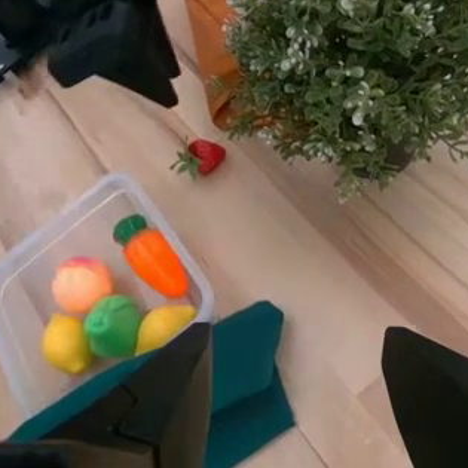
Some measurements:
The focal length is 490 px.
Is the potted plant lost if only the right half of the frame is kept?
No.
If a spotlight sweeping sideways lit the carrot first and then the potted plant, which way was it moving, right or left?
Right.
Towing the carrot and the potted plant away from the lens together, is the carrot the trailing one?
No.
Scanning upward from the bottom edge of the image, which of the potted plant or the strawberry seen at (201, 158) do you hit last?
The potted plant.
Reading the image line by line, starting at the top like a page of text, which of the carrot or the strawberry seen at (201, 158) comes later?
The carrot.
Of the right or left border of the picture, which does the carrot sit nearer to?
Left.
